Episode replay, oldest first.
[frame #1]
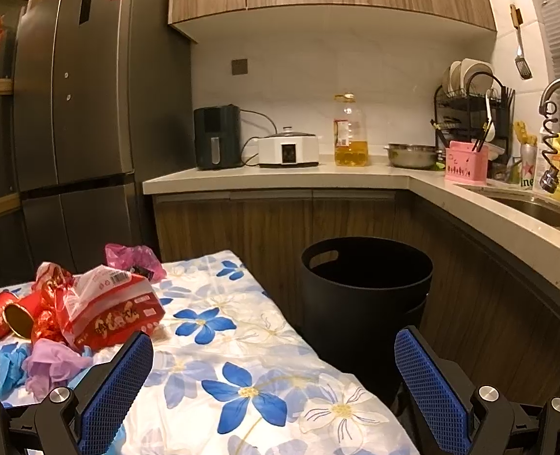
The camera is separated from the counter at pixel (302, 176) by 99.9 cm.
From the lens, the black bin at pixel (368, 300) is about 37.5 cm away.
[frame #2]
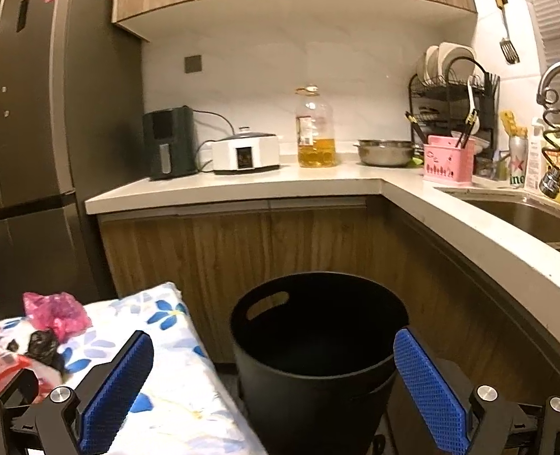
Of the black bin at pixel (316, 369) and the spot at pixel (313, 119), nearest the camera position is the black bin at pixel (316, 369).
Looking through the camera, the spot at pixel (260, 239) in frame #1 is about 109.0 cm away.
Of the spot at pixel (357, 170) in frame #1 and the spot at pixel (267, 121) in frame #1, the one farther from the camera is the spot at pixel (267, 121) in frame #1.
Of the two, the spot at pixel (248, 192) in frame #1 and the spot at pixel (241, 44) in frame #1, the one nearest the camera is the spot at pixel (248, 192) in frame #1.
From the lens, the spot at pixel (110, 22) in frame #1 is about 77.3 cm away.
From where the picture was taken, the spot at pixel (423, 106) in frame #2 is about 126.5 cm away.
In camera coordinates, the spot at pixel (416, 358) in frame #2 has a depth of 8.8 cm.
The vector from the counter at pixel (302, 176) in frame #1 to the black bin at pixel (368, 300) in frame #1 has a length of 68.1 cm.
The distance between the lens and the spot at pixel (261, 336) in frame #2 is 43.5 cm.
